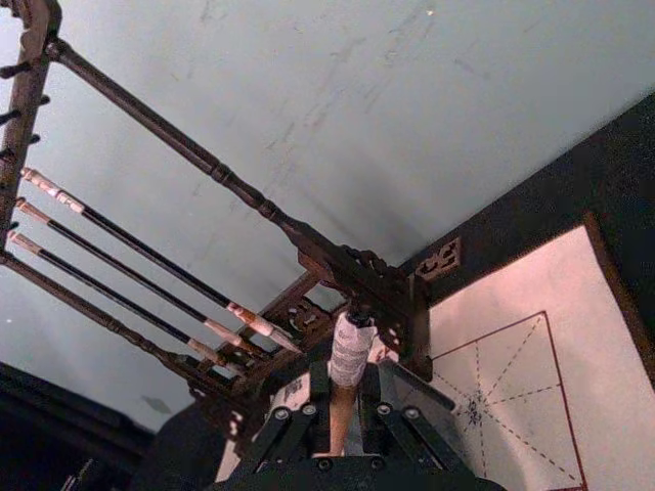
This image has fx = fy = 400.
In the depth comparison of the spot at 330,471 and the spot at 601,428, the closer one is the spot at 330,471.
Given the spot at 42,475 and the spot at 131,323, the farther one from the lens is the spot at 42,475.
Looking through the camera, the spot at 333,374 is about 14.8 cm away.
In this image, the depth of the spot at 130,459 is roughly 90.8 cm.
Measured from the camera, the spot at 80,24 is 33.9 cm away.
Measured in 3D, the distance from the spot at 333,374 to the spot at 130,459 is 98.5 cm.
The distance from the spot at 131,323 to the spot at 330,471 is 65.3 cm.
